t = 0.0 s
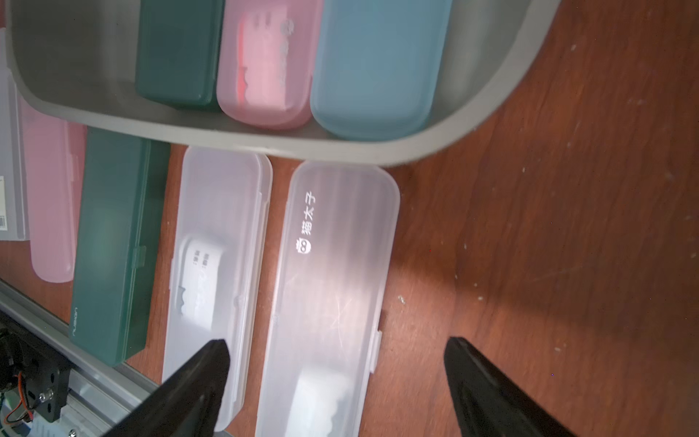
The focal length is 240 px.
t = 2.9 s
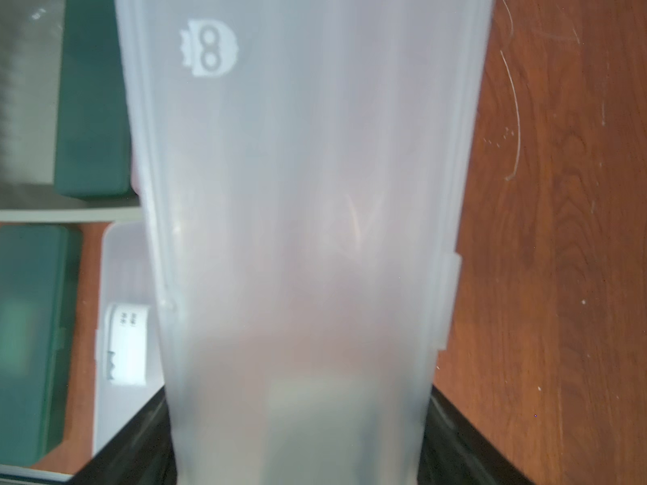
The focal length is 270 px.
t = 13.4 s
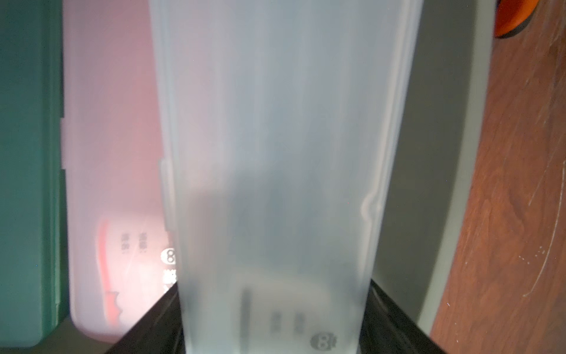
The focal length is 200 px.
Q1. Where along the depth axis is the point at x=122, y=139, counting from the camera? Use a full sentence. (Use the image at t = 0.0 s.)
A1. The z-distance from the camera to the point at x=122, y=139 is 0.203 m.

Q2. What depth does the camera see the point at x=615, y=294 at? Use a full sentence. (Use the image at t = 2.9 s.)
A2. Along the camera's viewing axis, the point at x=615, y=294 is 0.261 m out.

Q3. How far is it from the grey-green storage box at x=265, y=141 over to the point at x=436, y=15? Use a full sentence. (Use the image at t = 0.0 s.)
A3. The grey-green storage box at x=265, y=141 and the point at x=436, y=15 are 0.102 m apart.

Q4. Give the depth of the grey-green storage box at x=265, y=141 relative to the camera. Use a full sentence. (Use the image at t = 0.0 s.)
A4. From where the picture was taken, the grey-green storage box at x=265, y=141 is about 0.115 m away.

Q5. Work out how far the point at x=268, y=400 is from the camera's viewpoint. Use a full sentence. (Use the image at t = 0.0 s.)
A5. The point at x=268, y=400 has a depth from the camera of 0.193 m.

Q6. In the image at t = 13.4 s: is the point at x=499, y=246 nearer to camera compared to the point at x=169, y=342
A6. No

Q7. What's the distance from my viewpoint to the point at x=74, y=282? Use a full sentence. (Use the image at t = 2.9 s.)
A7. Along the camera's viewing axis, the point at x=74, y=282 is 0.249 m out.

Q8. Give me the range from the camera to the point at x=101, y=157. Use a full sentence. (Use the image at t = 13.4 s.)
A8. The range from the camera to the point at x=101, y=157 is 0.108 m.

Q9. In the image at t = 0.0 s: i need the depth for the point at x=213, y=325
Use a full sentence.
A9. The point at x=213, y=325 appears at a camera distance of 0.196 m.

